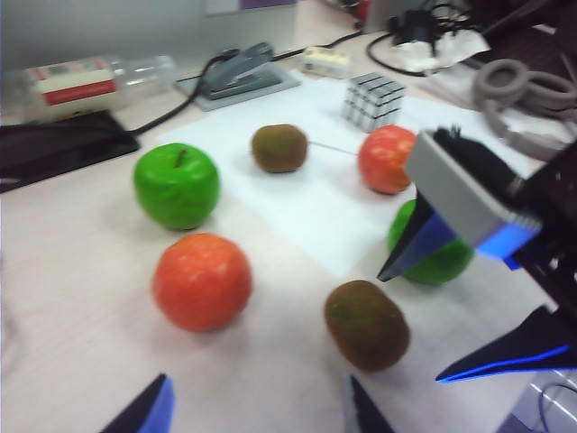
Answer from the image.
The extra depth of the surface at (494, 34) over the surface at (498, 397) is 483 millimetres.
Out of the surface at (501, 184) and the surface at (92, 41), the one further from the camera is the surface at (92, 41).
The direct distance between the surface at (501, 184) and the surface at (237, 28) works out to 589 millimetres.
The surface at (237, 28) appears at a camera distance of 656 millimetres.
